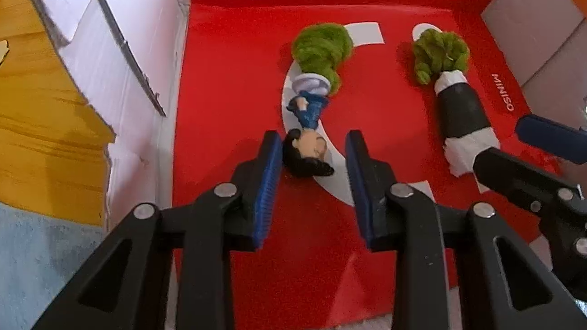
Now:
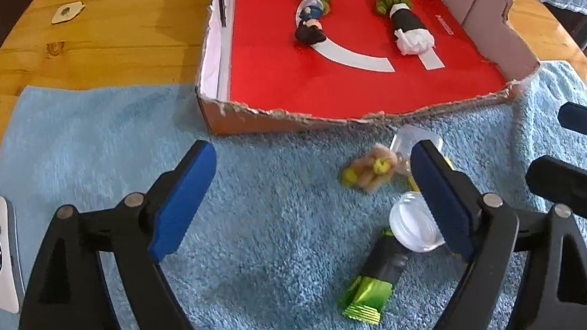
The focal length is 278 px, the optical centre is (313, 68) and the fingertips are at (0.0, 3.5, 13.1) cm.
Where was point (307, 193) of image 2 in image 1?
out of view
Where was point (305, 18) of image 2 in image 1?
[298, 124]
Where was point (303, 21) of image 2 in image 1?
[294, 133]
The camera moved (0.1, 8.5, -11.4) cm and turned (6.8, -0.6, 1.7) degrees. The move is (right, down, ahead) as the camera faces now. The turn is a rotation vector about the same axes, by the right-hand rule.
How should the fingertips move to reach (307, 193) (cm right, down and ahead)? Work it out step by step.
In image 1: out of view, so can't triangulate
Depth ≈ 15.5 cm
Right of the camera ≈ -0.3 cm
Down from the camera ≈ 7.6 cm
From the fingertips = (right, down, depth) − fingertips = (-0.3, 7.6, 15.5) − (0.0, 3.5, 13.1) = (-0.3, 4.1, 2.4) cm
Between the fingers? no
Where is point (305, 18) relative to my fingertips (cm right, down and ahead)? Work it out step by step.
In image 1: (298, 124)
Lens distortion: small
With the camera's turn undone = (298, 124) rotated by (-6.8, 0.6, -1.7) degrees = (303, 160)
Disparity in y = 160 − 18 = 142 px
Pixels from centre = 160 − 68 = 92 px
Depth = (focal length × move down − pixels from centre × move ahead) / disparity = (278 × 8.5 − 92 × (-11.4)) / 142 = (2363 − (-1048.8)) / 142 = 3411.8 / 142 = 24.0 cm
Right of the camera = (x − centre x) × depth / focal length = (305 − 313) × 24.0 / 278 = -0.7 cm
Down from the camera = (y − centre y) × depth / focal length = (18 − 68) × 24.0 / 278 = -4.3 cm
From the fingertips = (right, down, depth) − fingertips = (-0.7, -4.3, 24.0) − (0.0, 3.5, 13.1) = (-0.7, -7.8, 10.9) cm
Between the fingers? no
